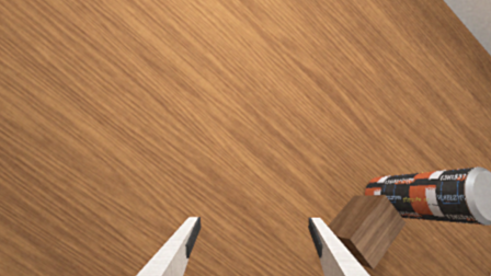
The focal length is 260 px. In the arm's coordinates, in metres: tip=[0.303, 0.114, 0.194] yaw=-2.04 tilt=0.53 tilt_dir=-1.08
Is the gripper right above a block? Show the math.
Block: pixel (367, 227)
Spot straight below the gripper: (220, 212)
Offset right in the picture ≈ 0.151 m
Offset up in the picture ≈ -0.014 m
Picture right, in the arm's axes = (cos(yaw), sin(yaw)) = (cos(-2.04), sin(-2.04)) = (-0.452, -0.892)
Picture up, in the arm's axes = (-sin(yaw), cos(yaw)) = (0.892, -0.452)
Move = offset right × picture right + offset up × picture up = 0.151 × (-0.452, -0.892) + (-0.014) × (0.892, -0.452) = (-0.081, -0.128) m
Target = tip + move = (0.303, 0.114) + (-0.081, -0.128) = (0.222, -0.014) m
Length of the move = √((-0.081)² + (-0.128)²) = 0.151 m
Lined up (within 0.02 m)? 0.151 ≥ 0.02, so no
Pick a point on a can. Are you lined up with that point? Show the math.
Can: pixel (444, 195)
Spot straight below the gripper: (220, 212)
Offset right in the picture ≈ 0.193 m
Offset up in the picture ≈ 0.019 m
Picture right, in the arm's axes = (cos(yaw), sin(yaw)) = (cos(-2.04), sin(-2.04)) = (-0.452, -0.892)
Picture up, in the arm's axes = (-sin(yaw), cos(yaw)) = (0.892, -0.452)
Move = offset right × picture right + offset up × picture up = 0.193 × (-0.452, -0.892) + 0.019 × (0.892, -0.452) = (-0.070, -0.181) m
Target = tip + move = (0.303, 0.114) + (-0.070, -0.181) = (0.233, -0.067) m
Length of the move = √((-0.070)² + (-0.181)²) = 0.194 m
Lined up (within 0.02 m)? 0.194 ≥ 0.02, so no
